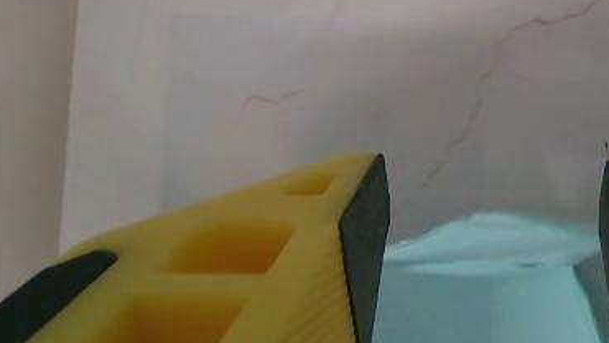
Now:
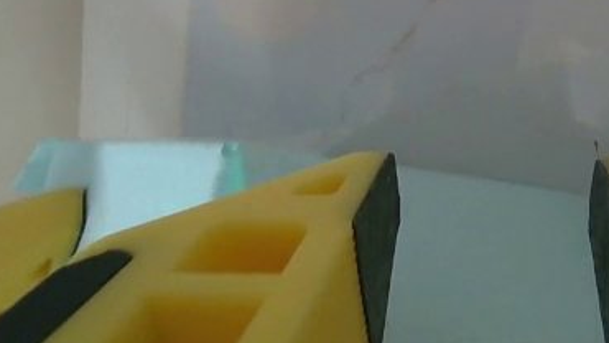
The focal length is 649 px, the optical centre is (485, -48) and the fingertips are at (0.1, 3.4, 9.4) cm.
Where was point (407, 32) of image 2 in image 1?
[433, 169]
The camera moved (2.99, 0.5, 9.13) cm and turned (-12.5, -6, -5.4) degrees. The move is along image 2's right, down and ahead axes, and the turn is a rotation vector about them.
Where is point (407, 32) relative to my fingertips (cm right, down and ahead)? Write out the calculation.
In image 1: (433, 169)
Lens distortion: small
With the camera's turn undone = (433, 169) rotated by (12.5, 6, 5.4) degrees = (489, 17)
Parallax in x = 489 − 407 = 82 px
Pixels from centre = 489 − 485 = 4 px
Depth = (focal length × move right − pixels from centre × move ahead) ÷ parallax = (649 × 2.99 − 4 × 9.13) ÷ 82 = (1940.51 − 36.52) ÷ 82 = 1903.99 ÷ 82 = 23.2 cm
Right of the camera = (x − centre x) × depth ÷ focal length = (407 − 485) × 23.2 ÷ 649 = -2.8 cm
Down from the camera = (y − centre y) × depth ÷ focal length = (32 − (-48)) × 23.2 ÷ 649 = 2.9 cm
From the fingertips = (right, down, depth) − fingertips = (-2.8, 2.9, 23.2) − (0.1, 3.4, 9.4) = (-2.9, -0.5, 13.8) cm
Would closing now pinch that exact spot? no
